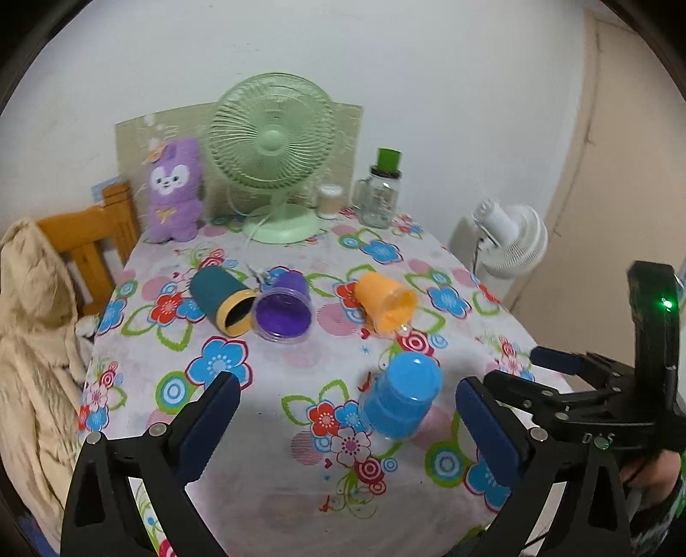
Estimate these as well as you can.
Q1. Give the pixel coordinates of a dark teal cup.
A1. column 220, row 300

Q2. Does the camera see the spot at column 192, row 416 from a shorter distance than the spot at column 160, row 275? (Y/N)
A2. Y

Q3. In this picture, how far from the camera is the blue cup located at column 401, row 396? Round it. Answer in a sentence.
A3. From the lens, the blue cup located at column 401, row 396 is about 8 inches away.

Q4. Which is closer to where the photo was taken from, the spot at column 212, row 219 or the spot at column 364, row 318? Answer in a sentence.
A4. Of the spot at column 212, row 219 and the spot at column 364, row 318, the shallower in depth is the spot at column 364, row 318.

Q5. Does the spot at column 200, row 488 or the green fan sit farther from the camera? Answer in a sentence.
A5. In terms of distance to the camera, between the spot at column 200, row 488 and the green fan the larger belongs to the green fan.

